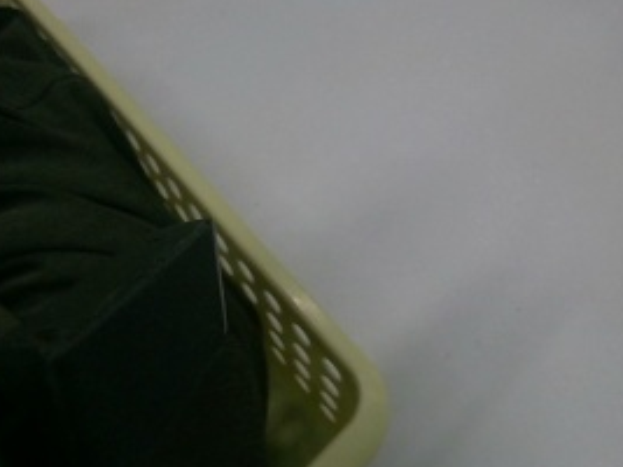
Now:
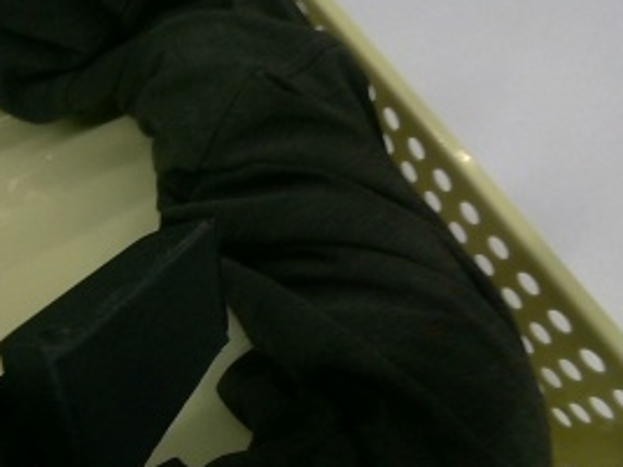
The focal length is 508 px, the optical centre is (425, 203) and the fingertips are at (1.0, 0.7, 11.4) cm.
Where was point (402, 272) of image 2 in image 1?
[100, 265]
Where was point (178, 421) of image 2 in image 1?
out of view
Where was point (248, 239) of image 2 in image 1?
out of view
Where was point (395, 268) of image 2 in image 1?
[95, 264]
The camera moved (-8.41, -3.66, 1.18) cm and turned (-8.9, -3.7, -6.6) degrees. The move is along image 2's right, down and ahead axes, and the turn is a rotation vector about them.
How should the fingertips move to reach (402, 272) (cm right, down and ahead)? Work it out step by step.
In image 1: (100, 265)
Lens distortion: small
Without the rotation = (100, 265) rotated by (8.9, 3.7, 6.6) degrees = (145, 151)
Shift in x = 145 - 402 = -257 px
Pixels from centre = 145 - 425 = -280 px
Depth = (focal length × move right - pixels from centre × move ahead) / shift = (508 × (-8.41) - (-280) × 1.18) / (-257) = (-4272.28 - (-330.4)) / (-257) = -3941.88 / (-257) = 15.3 cm
Right of the camera = (x - centre x) × depth / focal length = (402 - 425) × 15.3 / 508 = -0.7 cm
Down from the camera = (y - centre y) × depth / focal length = (272 - 203) × 15.3 / 508 = 2.1 cm
Offset = (right, down, depth) - fingertips = (-0.7, 2.1, 15.3) - (1.0, 0.7, 11.4) = (-1.7, 1.4, 3.9) cm
Between the fingers? no
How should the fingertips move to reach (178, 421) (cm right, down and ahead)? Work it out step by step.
In image 1: out of view, so can't triangulate
Depth ≈ 19.0 cm
Right of the camera = (x - centre x) × depth / focal length = (178 - 425) × 19.0 / 508 = -9.2 cm
Down from the camera = (y - centre y) × depth / focal length = (421 - 203) × 19.0 / 508 = 8.2 cm
Offset = (right, down, depth) - fingertips = (-9.2, 8.2, 19.0) - (1.0, 0.7, 11.4) = (-10.2, 7.5, 7.6) cm
Between the fingers? no
